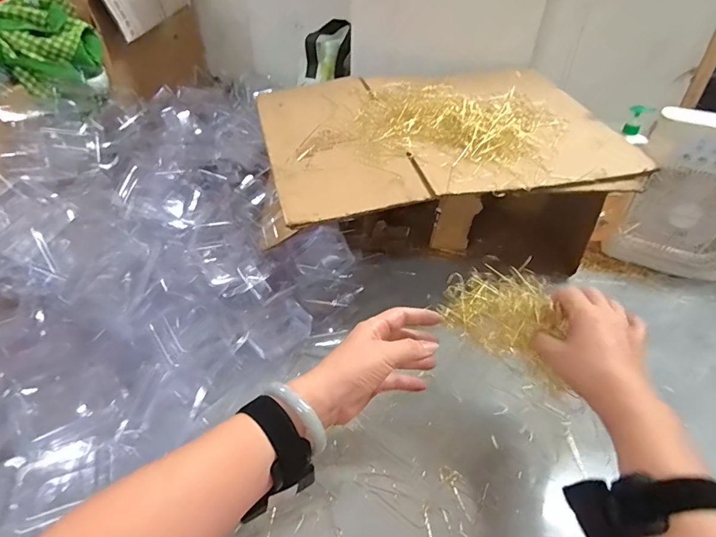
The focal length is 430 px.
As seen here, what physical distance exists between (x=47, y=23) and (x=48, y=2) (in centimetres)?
2.7

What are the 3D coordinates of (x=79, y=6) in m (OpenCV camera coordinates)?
(-0.415, -0.392, 0.641)

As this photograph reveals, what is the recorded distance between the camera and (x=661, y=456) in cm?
28.8

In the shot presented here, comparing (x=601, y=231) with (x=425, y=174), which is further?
(x=601, y=231)

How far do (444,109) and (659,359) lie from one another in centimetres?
48.2

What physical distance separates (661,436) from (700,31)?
98.8 cm

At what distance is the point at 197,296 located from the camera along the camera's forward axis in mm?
532

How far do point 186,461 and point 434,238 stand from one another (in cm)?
56.9

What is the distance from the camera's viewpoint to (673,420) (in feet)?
0.96

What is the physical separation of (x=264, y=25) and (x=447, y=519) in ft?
3.25

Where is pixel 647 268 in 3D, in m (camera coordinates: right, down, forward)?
(0.526, -0.001, 0.782)

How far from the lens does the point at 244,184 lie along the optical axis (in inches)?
26.94

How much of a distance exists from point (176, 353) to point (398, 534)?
0.31 meters

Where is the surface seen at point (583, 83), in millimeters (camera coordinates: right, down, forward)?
(507, -416, 968)

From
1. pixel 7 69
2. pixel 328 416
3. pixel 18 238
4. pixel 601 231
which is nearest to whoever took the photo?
pixel 328 416

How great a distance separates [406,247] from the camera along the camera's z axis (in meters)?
0.80

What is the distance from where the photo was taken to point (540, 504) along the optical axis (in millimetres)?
431

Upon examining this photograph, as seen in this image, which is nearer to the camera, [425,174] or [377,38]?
[425,174]

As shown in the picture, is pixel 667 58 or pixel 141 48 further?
pixel 667 58

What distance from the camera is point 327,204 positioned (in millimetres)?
513

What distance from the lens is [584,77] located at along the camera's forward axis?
3.154 feet

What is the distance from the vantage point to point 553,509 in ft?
1.40

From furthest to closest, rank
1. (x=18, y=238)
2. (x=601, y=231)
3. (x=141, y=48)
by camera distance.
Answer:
1. (x=601, y=231)
2. (x=141, y=48)
3. (x=18, y=238)
